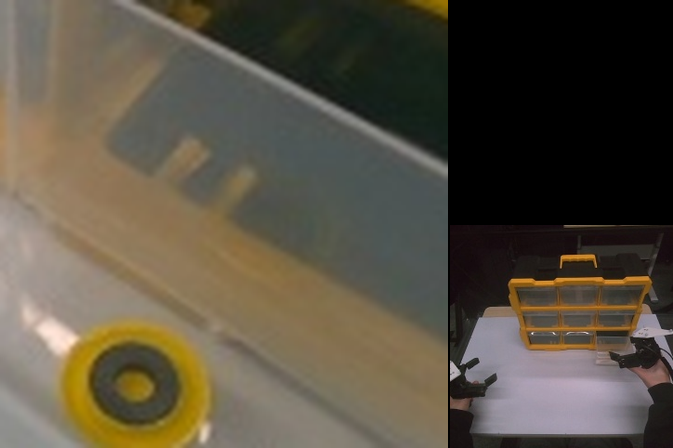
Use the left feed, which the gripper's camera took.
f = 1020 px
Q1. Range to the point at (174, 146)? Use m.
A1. Maybe 0.193m.

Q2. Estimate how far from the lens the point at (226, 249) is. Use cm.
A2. 21.3cm.

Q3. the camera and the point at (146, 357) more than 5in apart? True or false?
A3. True.

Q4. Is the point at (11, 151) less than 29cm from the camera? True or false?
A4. True.

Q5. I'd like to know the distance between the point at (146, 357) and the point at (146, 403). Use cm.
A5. Around 1.0cm.

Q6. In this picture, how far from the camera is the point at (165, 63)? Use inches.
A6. It's roughly 6.9in from the lens.

